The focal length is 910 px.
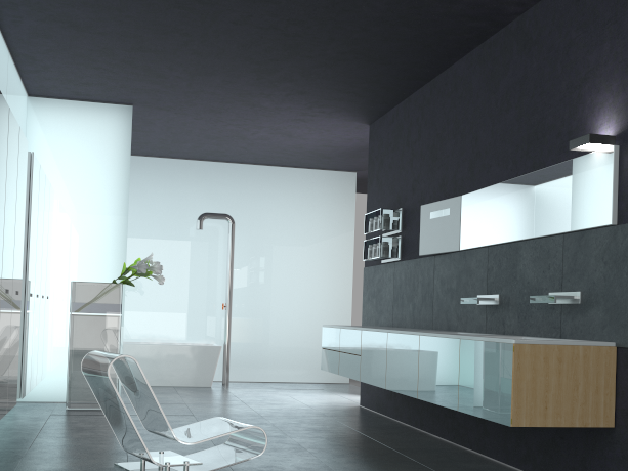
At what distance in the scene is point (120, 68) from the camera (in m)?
10.0

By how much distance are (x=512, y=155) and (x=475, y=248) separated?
3.42ft

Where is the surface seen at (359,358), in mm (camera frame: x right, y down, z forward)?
(469, 1284, 9370)

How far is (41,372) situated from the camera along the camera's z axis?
1006cm

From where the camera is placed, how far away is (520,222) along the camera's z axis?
290 inches

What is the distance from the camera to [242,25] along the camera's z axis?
27.4 ft

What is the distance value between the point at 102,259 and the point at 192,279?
4.09 meters

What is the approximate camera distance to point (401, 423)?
1018 cm

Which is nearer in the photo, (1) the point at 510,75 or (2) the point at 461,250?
(1) the point at 510,75

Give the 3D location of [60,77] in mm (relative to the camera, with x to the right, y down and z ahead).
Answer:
(-2856, -1780, 10530)

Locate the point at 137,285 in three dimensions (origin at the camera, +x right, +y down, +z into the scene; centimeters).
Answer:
(-295, 84, 1534)

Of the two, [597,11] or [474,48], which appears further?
[474,48]

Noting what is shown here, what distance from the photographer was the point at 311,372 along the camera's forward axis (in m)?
15.8

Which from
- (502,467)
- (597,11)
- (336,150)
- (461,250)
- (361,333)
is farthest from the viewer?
(336,150)

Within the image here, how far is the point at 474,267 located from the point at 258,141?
20.5 ft

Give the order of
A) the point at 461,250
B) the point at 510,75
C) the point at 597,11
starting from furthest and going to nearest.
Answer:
the point at 461,250
the point at 510,75
the point at 597,11

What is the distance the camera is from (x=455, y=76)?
922cm

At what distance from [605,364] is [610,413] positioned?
1.06 ft

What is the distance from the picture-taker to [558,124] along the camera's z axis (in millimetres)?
6914

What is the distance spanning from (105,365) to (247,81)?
483cm

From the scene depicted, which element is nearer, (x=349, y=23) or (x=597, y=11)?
(x=597, y=11)

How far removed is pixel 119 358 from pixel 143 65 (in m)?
4.20

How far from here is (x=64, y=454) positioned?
7.34 m
